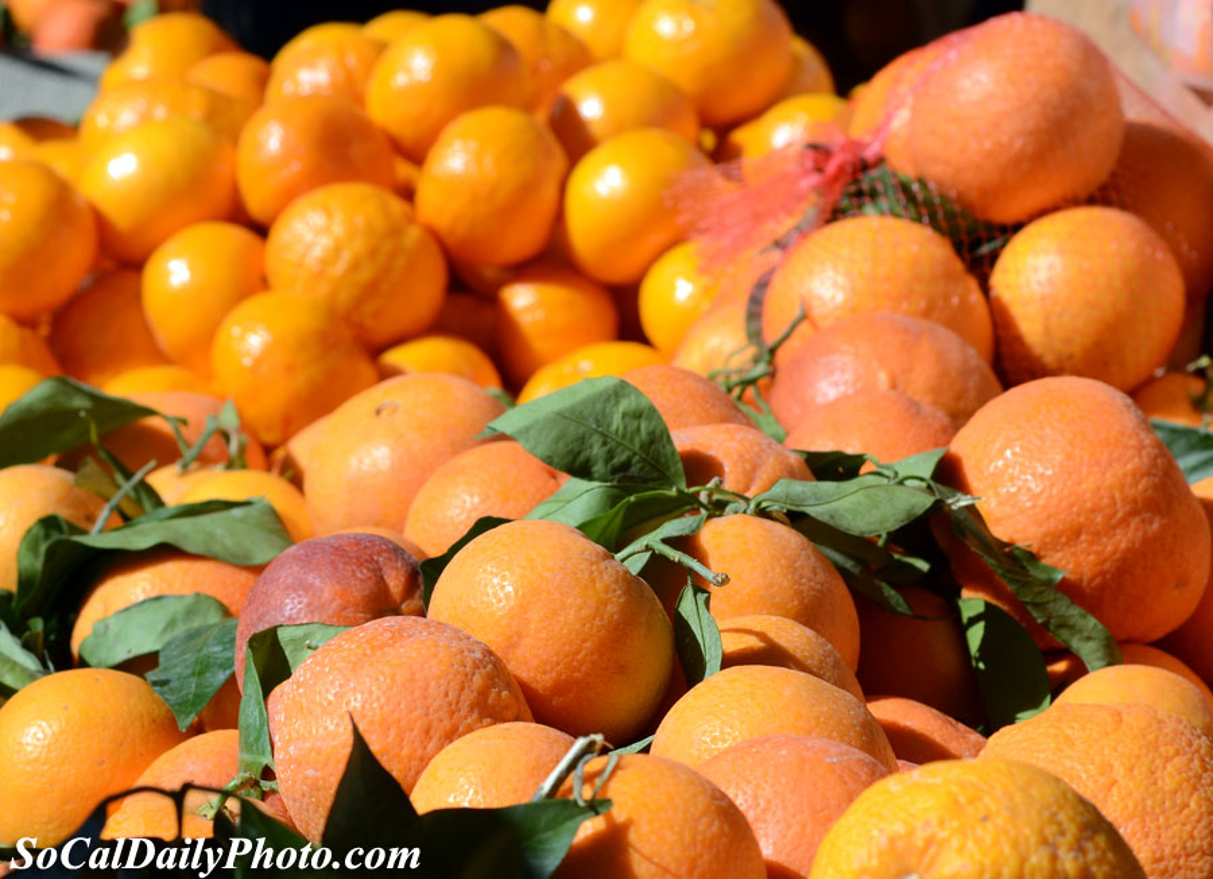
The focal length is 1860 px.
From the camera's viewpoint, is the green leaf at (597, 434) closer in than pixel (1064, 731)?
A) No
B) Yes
A
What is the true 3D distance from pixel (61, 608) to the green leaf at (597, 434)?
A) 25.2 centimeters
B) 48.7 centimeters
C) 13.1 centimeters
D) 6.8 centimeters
A
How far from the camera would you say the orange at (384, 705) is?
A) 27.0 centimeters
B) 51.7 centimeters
B
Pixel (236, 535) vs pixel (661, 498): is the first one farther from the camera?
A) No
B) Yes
B
